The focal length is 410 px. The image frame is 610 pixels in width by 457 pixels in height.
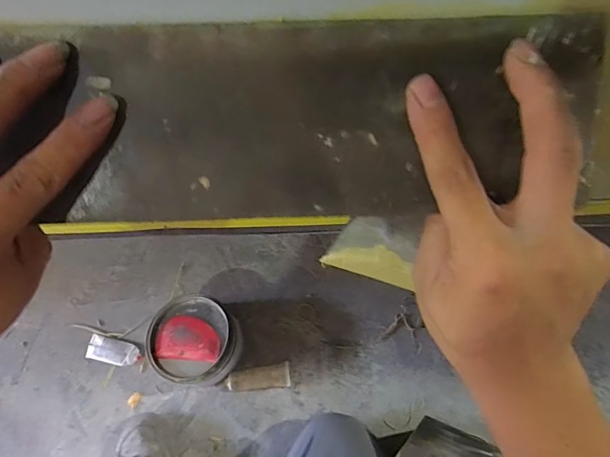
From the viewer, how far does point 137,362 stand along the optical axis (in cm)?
77.6

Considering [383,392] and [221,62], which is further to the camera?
[383,392]

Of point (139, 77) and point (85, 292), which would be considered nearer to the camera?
point (139, 77)

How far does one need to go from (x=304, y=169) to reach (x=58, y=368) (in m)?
0.833

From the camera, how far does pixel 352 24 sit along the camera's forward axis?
184mm

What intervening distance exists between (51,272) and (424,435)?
2.601 ft

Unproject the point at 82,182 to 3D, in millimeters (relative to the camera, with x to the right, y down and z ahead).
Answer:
(-106, -22, 194)

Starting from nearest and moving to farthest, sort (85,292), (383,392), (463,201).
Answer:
(463,201)
(383,392)
(85,292)

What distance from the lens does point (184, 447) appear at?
0.716 meters

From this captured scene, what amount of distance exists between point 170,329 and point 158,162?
59.6 centimetres

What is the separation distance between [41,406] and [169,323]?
304mm

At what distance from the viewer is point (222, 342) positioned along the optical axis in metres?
0.698

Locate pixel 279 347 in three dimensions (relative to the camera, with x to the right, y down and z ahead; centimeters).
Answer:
(-4.9, 23.3, 79.3)

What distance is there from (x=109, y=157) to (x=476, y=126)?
0.571 ft

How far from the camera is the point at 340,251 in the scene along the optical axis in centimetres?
27.0

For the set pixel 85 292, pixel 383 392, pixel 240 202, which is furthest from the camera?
pixel 85 292

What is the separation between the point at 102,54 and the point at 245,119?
0.070 meters

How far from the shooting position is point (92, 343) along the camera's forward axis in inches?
31.49

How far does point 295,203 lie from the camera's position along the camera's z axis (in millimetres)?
199

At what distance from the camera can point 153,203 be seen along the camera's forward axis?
19.6 centimetres

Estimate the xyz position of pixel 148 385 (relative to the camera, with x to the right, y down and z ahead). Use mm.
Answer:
(-303, 304, 785)

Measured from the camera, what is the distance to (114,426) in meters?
0.731

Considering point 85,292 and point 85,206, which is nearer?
point 85,206
